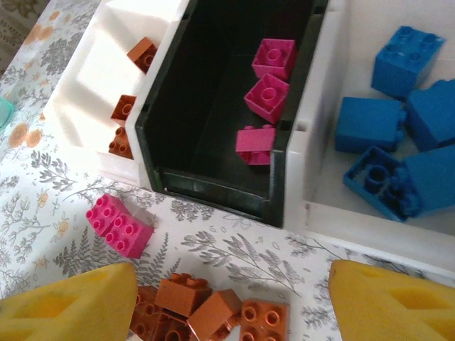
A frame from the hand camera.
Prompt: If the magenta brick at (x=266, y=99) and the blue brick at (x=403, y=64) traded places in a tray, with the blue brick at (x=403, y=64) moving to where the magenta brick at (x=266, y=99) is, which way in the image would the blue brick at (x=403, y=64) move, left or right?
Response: Left

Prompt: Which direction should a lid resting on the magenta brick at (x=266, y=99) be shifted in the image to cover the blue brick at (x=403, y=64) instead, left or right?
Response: Right

